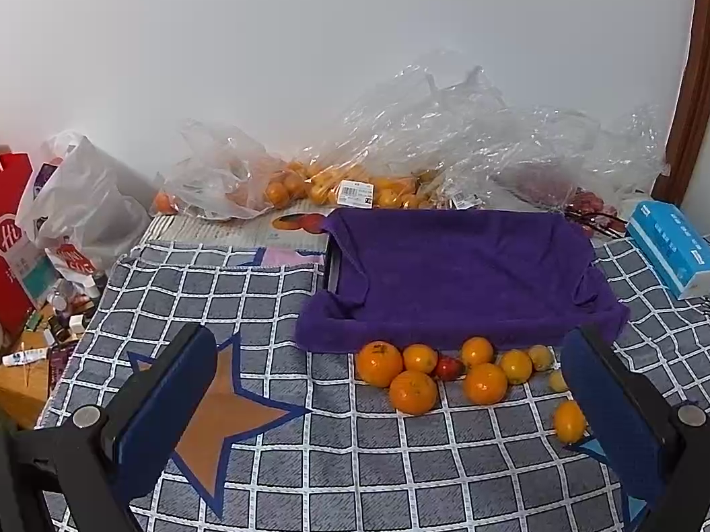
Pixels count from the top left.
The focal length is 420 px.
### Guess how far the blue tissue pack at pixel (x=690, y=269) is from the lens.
42.9 cm.

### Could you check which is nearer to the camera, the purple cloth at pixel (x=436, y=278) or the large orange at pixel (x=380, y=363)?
The large orange.

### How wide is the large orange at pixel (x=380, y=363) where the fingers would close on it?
4.0 cm.

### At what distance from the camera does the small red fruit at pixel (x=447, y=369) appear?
36.7 cm.

